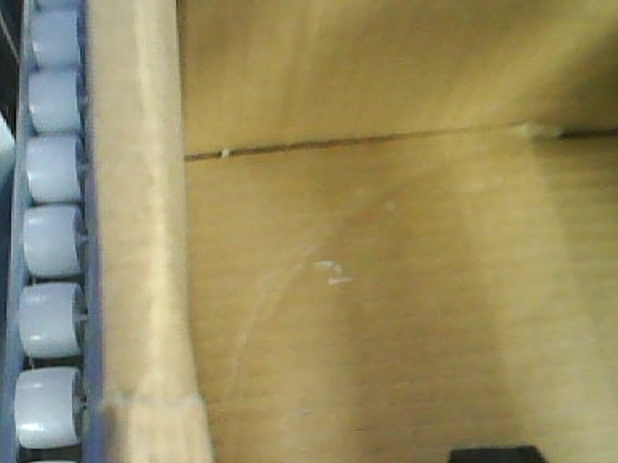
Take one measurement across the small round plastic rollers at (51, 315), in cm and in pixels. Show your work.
True size ≈ 3.0 cm
Edges: (51, 282), (51, 358)
Size in pixels = 358 − 282 = 76 px
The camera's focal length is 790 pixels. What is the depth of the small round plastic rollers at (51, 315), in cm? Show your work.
Depth = focal length × true size / size in pixels = 790 × 3.0 / 76 = 31.2 cm
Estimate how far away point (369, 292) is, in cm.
30.3
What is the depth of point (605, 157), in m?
0.33
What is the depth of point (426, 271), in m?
0.31
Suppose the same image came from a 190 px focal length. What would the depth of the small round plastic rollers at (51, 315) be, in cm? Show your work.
Depth = focal length × true size / size in pixels = 190 × 3.0 / 76 = 7.5 cm
